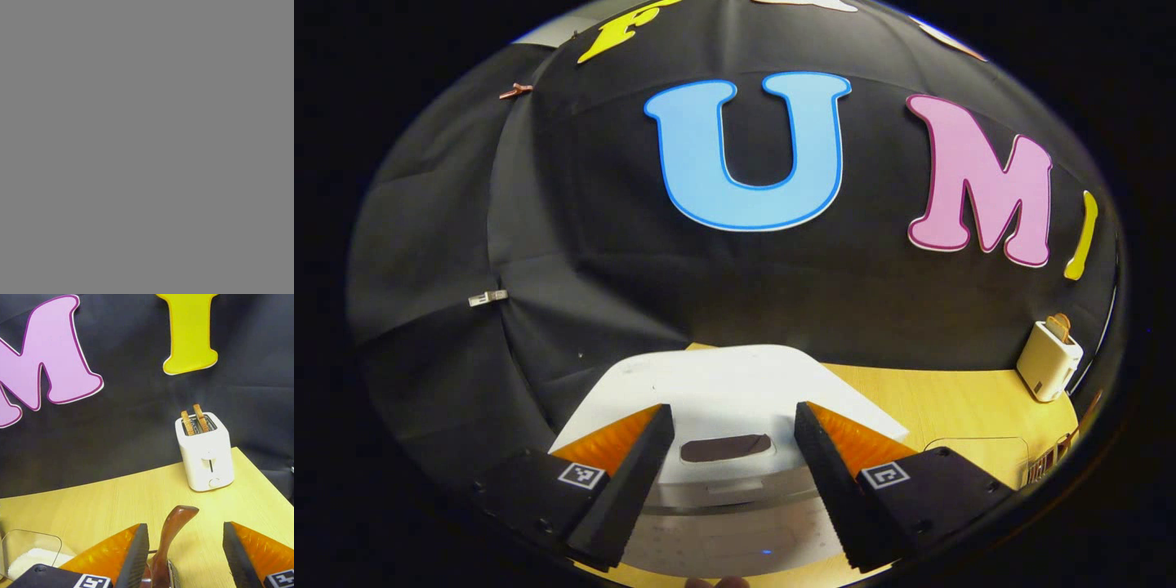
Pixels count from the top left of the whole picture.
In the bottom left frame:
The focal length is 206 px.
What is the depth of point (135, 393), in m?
0.510
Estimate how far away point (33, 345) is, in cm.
34.3
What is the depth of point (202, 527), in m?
0.398
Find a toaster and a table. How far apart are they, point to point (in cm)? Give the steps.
Toaster: at (206, 452), depth ~ 44.8 cm
Table: at (123, 504), depth ~ 52.4 cm
Gap across the image ~ 26.6 cm
Depth gap = 52.4 - 44.8 = 7.6 cm
Straight-line distance = sqrt(gap across the image**2 + depth gap**2) = sqrt(26.6**2 + 7.6**2) = 27.7 cm
